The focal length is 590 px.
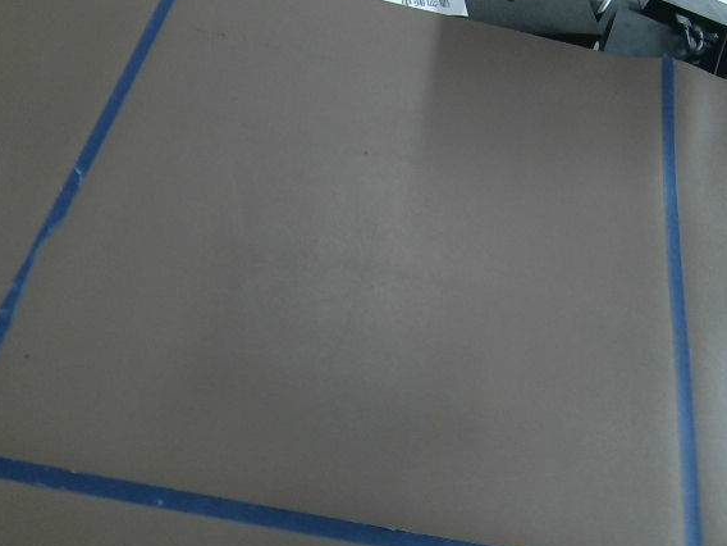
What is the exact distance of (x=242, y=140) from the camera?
409mm

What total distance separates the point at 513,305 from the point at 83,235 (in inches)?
10.58

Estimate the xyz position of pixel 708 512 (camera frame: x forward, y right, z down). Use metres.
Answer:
(0.330, 0.198, 0.137)

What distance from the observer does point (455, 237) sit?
394 mm

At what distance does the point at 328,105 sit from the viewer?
432mm

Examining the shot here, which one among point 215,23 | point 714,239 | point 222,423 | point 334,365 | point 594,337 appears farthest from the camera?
point 215,23

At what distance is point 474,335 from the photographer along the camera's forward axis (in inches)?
14.31

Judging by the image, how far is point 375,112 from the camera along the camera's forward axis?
0.435 m

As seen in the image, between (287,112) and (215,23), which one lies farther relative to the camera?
(215,23)

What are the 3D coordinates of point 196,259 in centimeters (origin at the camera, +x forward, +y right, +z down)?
(36.5, -10.2, -0.8)

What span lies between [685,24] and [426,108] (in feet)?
1.172

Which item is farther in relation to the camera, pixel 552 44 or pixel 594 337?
pixel 552 44

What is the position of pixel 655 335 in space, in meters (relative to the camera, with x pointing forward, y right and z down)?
(0.379, 0.190, 0.040)

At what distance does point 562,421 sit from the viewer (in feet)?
1.130

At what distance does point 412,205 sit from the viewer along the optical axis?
0.401 metres

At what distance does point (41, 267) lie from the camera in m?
0.351

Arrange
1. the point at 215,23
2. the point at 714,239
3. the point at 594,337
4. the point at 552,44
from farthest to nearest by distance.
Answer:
1. the point at 552,44
2. the point at 215,23
3. the point at 714,239
4. the point at 594,337

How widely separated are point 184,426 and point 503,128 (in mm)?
303

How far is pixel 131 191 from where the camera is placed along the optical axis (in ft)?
1.249

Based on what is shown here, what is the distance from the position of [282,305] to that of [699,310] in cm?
27.7

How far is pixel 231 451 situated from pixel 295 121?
0.230m

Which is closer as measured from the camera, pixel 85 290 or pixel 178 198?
pixel 85 290

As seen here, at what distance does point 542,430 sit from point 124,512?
229mm
